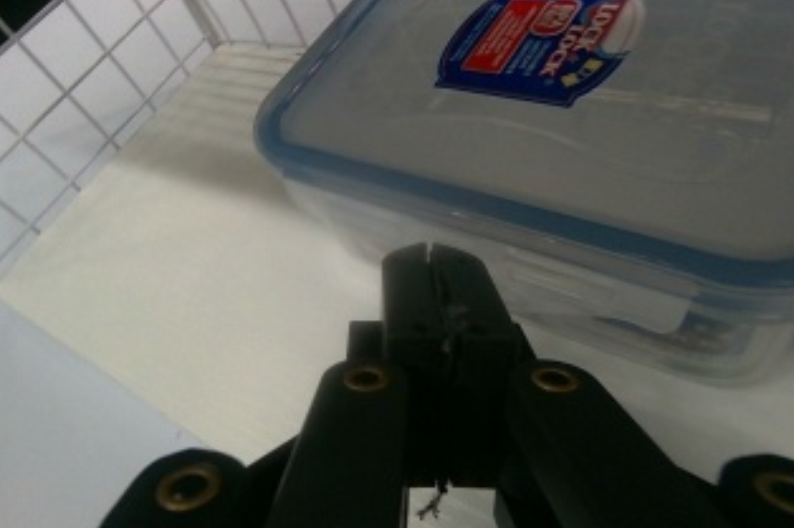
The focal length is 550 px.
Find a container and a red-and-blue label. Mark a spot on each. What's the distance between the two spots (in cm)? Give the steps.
Container: at (618, 122), depth ~ 9.9 cm
Red-and-blue label: at (547, 39), depth ~ 11.7 cm
Offset in the image plane ~ 2.4 cm
Depth offset = 11.7 - 9.9 = 1.8 cm
Straight-line distance = sqrt(offset in the image plane**2 + depth offset**2) = sqrt(2.4**2 + 1.8**2) = 3.0 cm
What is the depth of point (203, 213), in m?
0.201
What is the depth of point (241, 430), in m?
0.146
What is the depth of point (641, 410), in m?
0.117
